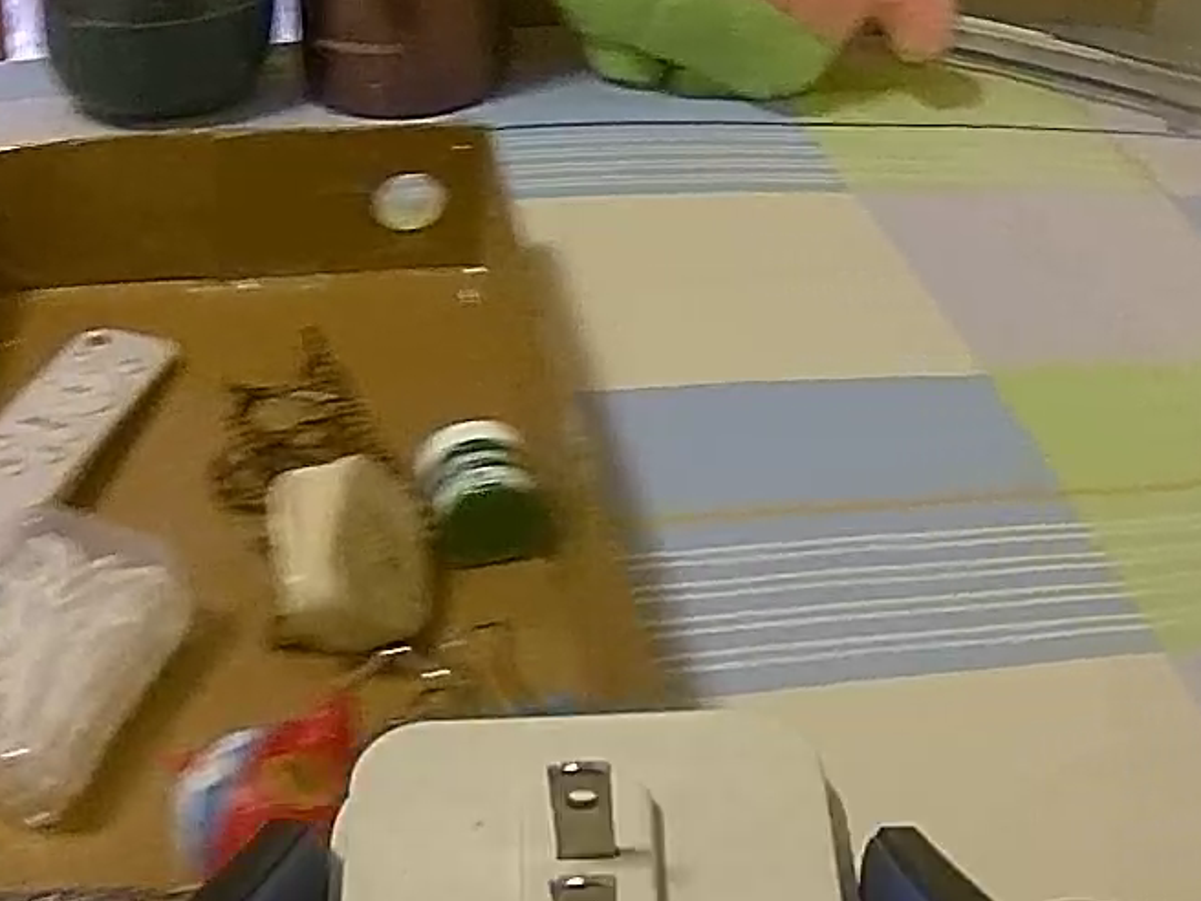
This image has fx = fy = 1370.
Judging by the photo, is the green-capped bottle more to the left or more to the right than the white remote?
A) right B) left
A
Is the width of the green-capped bottle shorter than 20 mm?
A) No B) Yes
A
